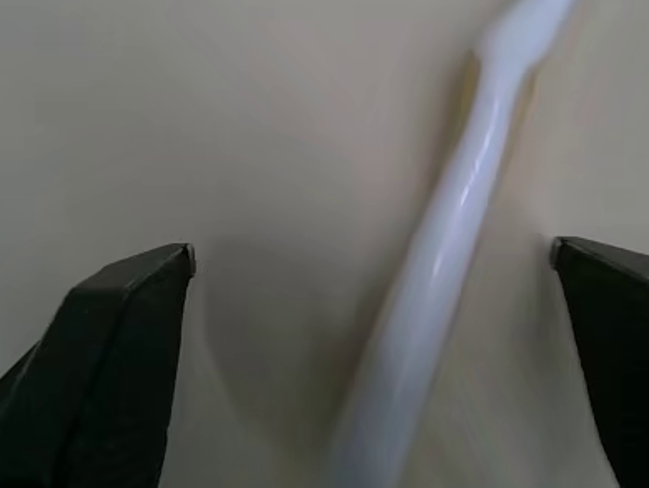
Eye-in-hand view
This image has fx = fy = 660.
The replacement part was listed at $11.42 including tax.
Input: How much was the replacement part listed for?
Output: $11.42
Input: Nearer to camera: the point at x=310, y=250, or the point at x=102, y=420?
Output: point at x=102, y=420
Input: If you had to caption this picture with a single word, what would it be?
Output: Toothbrush
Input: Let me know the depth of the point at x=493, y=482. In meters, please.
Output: 0.093
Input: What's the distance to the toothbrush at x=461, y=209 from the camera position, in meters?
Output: 0.097
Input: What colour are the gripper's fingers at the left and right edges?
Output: Black
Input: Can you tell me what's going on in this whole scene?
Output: A slim, shiny, pale bluish-white object that looks like a toothbrush lies diagonally on a plain beige surface. Two dark gripper fingers reach in from the left and right sides, with the object between them. The view is close up and a little blurry.
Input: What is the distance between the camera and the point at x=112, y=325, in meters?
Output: 0.069
